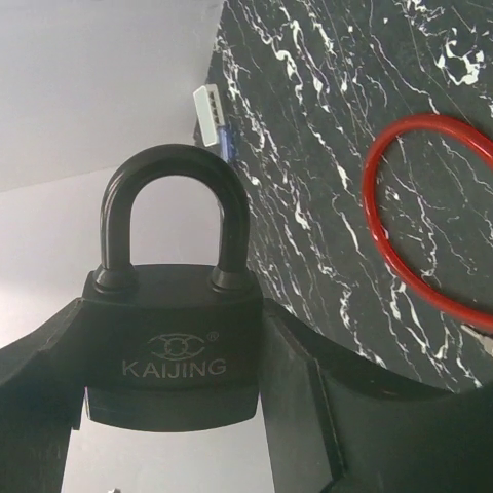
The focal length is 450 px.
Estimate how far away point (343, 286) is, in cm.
57.4
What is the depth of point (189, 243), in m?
0.949
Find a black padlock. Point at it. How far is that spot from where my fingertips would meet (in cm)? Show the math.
Where the fingertips would meet: at (175, 308), depth ≈ 14.9 cm
Black padlock: at (173, 315), depth ≈ 12.7 cm
Ahead = object depth - fingertip depth = 12.7 - 14.9 = -2.2 cm
Right of the fingertips ≈ -0.1 cm
Down from the fingertips ≈ -0.1 cm
Straight-line distance = √(ahead² + right² + down²) = √((-2.2)² + (-0.1)² + (-0.1)²) = 2.2 cm
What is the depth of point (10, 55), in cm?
65.1
